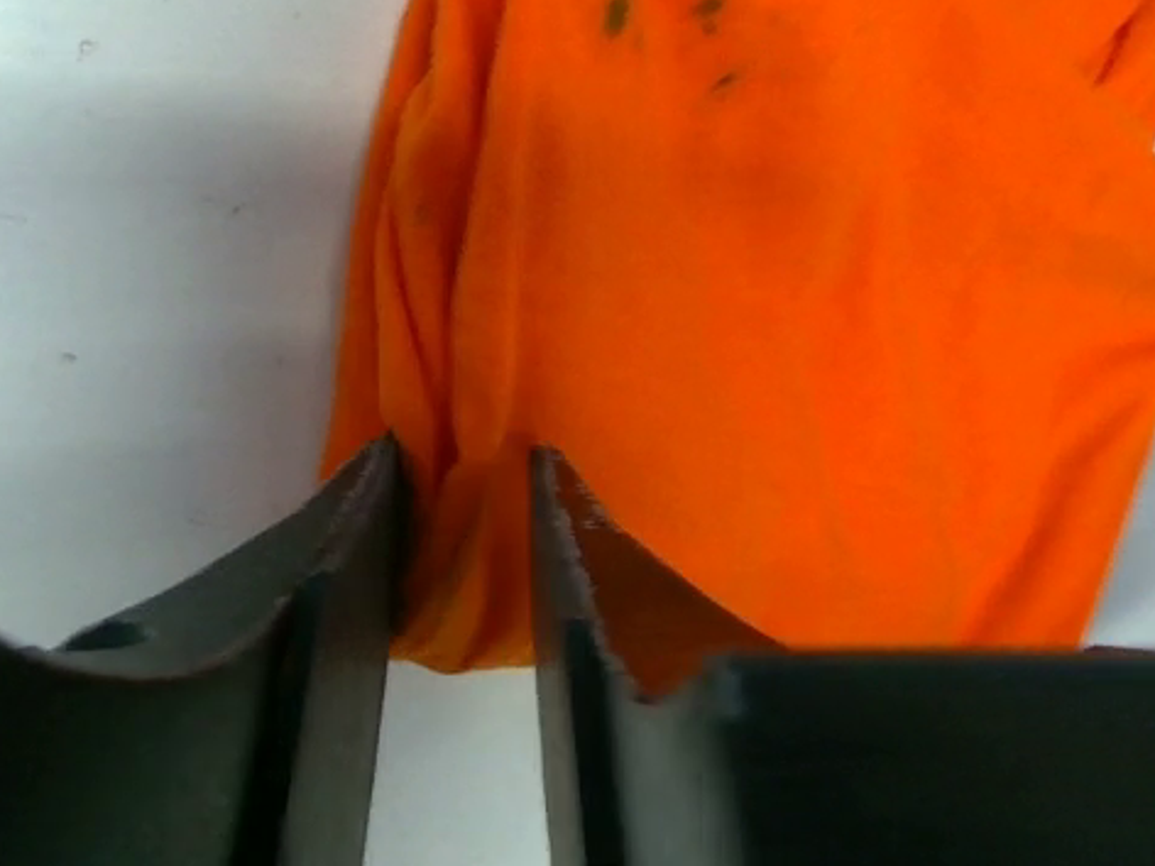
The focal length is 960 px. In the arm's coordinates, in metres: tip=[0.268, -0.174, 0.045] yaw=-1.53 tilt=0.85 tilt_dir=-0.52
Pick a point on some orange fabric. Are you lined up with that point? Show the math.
Orange fabric: at (776, 206)
Spot straight below the gripper: (409, 430)
Error right in the image: about 0.080 m
Error up in the image: about 0.038 m
Image right, in the arm's axes = (cos(yaw), sin(yaw)) = (cos(-1.53), sin(-1.53)) = (0.041, -0.999)
Image up, in the arm's axes = (-sin(yaw), cos(yaw)) = (0.999, 0.041)
Move = error right * image right + error up * image up = 0.080 * (0.041, -0.999) + 0.038 * (0.999, 0.041) = (0.041, -0.078) m
New position = tip + move = (0.268, -0.174) + (0.041, -0.078) = (0.309, -0.252) m
Length of the move = sqrt(0.041^2 + (-0.078)^2) = 0.088 m
Lined up (within 0.02 m)? 0.088 >= 0.02, so no
